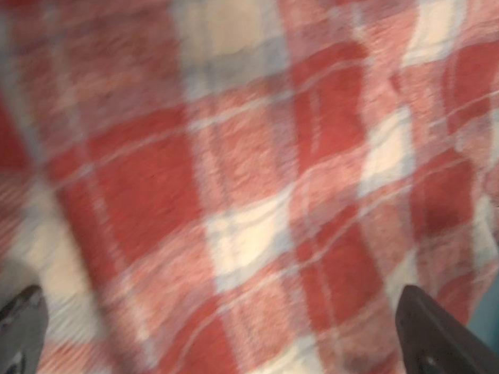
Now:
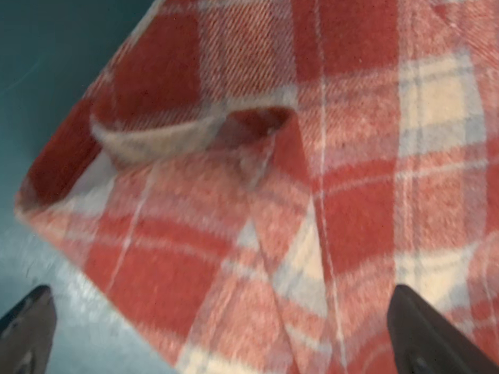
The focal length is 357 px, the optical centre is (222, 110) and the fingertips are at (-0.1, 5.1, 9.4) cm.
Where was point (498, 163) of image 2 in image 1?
[305, 91]
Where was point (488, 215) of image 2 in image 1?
[299, 152]
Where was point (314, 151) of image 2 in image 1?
[56, 114]
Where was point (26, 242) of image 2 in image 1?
out of view
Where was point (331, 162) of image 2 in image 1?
[94, 123]
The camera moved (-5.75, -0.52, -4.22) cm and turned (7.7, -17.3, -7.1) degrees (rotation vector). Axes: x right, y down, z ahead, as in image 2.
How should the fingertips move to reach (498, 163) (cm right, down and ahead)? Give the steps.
Match in image 1: (305, 91)
Lens distortion: small
Without the rotation = (305, 91) rotated by (-7.7, 17.3, 7.1) degrees = (431, 159)
Parallax in x = 431 − 498 = -67 px
Pixels from centre = 431 − 222 = 209 px
Depth = (focal length × move right − pixels from centre × move ahead) ÷ parallax = (357 × (-5.75) − 209 × (-4.22)) ÷ (-67) = (-2052.75 − (-881.98)) ÷ (-67) = -1170.77 ÷ (-67) = 17.5 cm
Right of the camera ≈ 13.5 cm
Down from the camera ≈ 2.4 cm
Offset = (right, down, depth) − fingertips = (13.5, 2.4, 17.5) − (-0.1, 5.1, 9.4) = (13.6, -2.7, 8.1) cm
If I closed now, would that point be between the fingertips? no
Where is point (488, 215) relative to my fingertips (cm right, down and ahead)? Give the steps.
Match in image 1: (299, 152)
Lens distortion: small
Without the rotation = (299, 152) rotated by (-7.7, 17.3, 7.1) degrees = (418, 228)
Parallax in x = 418 − 488 = -70 px
Pixels from centre = 418 − 222 = 196 px
Depth = (focal length × move right − pixels from centre × move ahead) ÷ parallax = (357 × (-5.75) − 196 × (-4.22)) ÷ (-70) = (-2052.75 − (-827.12)) ÷ (-70) = -1225.63 ÷ (-70) = 17.5 cm
Right of the camera ≈ 13.1 cm
Down from the camera ≈ 4.8 cm
Offset = (right, down, depth) − fingertips = (13.1, 4.8, 17.5) − (-0.1, 5.1, 9.4) = (13.2, -0.3, 8.1) cm
If I closed now, would that point be between the fingertips? no
